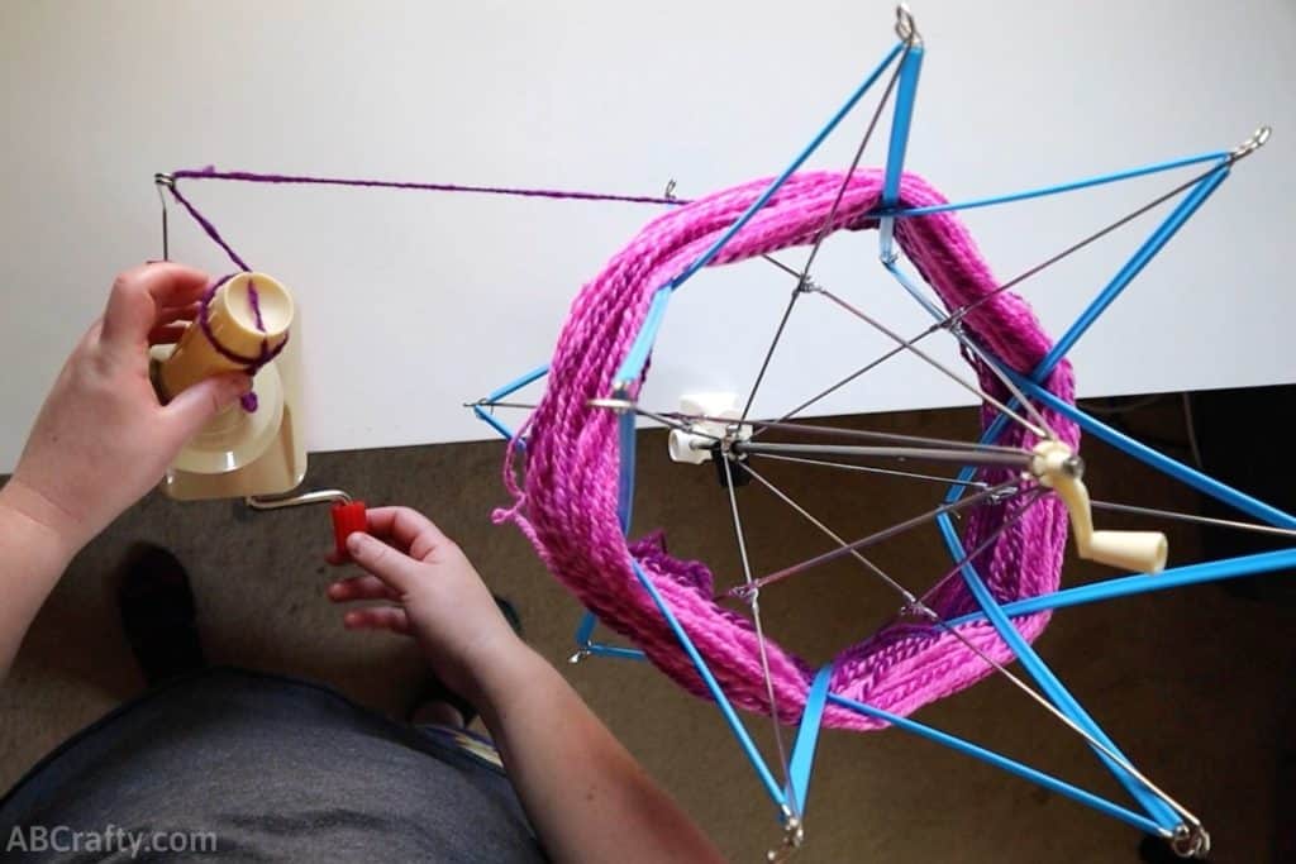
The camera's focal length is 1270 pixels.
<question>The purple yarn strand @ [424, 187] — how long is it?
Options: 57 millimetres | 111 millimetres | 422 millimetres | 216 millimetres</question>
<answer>422 millimetres</answer>
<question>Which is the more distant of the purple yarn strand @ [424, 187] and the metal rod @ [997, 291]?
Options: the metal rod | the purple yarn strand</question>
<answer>the purple yarn strand</answer>
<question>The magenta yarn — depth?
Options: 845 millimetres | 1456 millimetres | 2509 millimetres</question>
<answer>845 millimetres</answer>
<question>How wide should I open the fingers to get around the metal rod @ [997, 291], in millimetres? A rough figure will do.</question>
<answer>4 millimetres</answer>
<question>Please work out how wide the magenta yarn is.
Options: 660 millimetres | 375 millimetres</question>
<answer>375 millimetres</answer>
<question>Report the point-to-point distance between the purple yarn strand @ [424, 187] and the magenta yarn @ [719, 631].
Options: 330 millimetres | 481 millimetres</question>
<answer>481 millimetres</answer>
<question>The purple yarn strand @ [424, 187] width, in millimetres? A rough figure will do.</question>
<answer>3 millimetres</answer>
